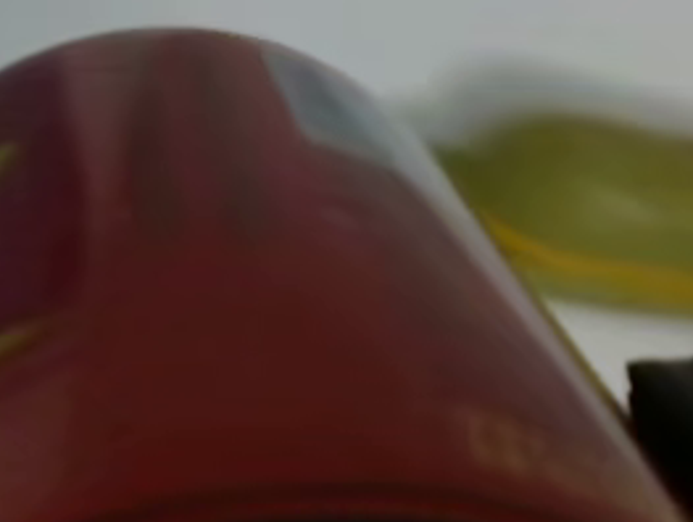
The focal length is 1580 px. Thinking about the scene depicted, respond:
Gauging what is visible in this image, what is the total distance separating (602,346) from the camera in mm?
423

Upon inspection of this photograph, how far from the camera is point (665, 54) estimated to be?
43.6 centimetres

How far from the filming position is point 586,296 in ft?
1.34

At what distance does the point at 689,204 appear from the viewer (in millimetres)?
399

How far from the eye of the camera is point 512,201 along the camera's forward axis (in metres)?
0.40

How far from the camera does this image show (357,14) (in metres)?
0.42

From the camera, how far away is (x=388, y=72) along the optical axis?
421 millimetres

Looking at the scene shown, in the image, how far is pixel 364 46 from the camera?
421 mm

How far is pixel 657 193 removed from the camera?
39.8 centimetres
